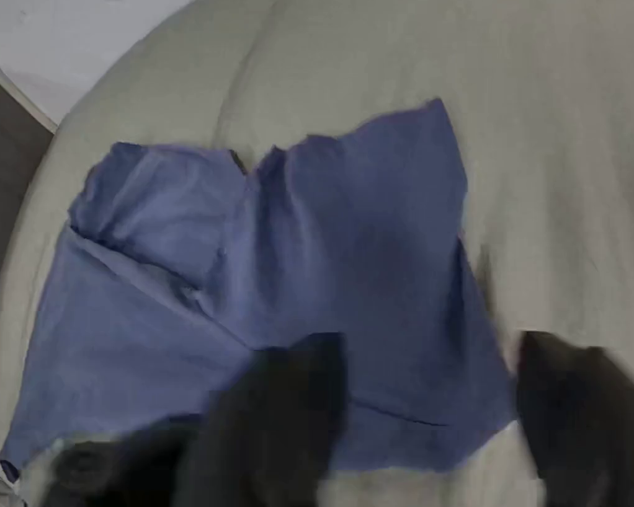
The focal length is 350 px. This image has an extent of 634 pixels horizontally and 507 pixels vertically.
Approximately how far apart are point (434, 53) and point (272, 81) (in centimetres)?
17.8

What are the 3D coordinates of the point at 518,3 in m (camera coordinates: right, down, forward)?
(0.172, -0.229, 0.226)

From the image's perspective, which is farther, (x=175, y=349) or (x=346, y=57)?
(x=346, y=57)

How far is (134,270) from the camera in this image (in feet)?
1.111

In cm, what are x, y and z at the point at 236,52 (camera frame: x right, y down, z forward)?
(-12.7, -26.6, 43.4)

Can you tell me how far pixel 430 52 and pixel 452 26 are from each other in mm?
41

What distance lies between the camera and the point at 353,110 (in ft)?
0.876

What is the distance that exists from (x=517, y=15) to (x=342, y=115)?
182mm

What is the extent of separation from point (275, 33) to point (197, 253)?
302mm

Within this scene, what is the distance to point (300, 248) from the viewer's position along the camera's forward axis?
0.228m

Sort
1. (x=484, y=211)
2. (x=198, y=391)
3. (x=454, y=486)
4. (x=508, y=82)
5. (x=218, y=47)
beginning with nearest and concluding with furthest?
(x=454, y=486)
(x=484, y=211)
(x=508, y=82)
(x=198, y=391)
(x=218, y=47)

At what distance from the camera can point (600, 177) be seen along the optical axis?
149mm

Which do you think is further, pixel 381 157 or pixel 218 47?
pixel 218 47

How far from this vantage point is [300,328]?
0.700 ft

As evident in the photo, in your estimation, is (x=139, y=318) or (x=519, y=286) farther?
(x=139, y=318)

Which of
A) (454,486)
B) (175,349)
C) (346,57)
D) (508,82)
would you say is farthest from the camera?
(346,57)

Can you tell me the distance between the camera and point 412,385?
0.560ft

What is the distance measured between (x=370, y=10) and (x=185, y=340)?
1.216 ft

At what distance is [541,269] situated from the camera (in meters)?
0.155

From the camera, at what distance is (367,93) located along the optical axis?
26.6 cm

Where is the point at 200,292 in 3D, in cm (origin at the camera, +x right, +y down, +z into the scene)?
(-9.0, 3.1, 26.7)

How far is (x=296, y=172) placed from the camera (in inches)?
9.63
